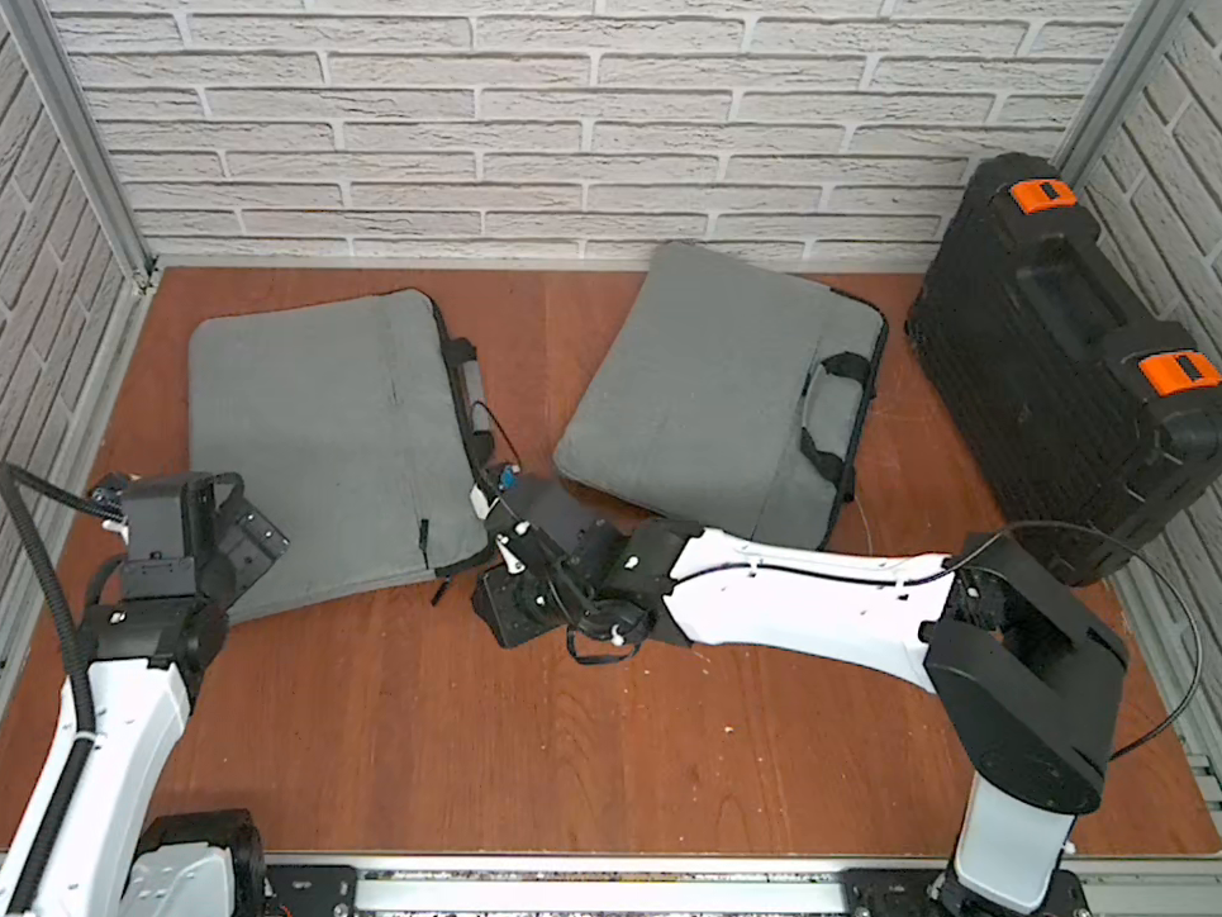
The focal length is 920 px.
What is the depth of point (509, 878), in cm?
78.3
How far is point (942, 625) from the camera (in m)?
0.489
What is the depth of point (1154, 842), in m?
0.802
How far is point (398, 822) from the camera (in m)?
0.808
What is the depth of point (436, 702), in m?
0.873
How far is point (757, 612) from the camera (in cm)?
55.9
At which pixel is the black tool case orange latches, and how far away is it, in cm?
(1074, 403), 85.5 cm
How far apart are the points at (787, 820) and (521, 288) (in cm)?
68.6
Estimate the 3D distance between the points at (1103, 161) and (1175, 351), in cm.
41.2
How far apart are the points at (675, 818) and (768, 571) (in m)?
0.365
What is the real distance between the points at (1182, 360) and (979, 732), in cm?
47.8
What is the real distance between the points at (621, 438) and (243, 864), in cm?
54.3
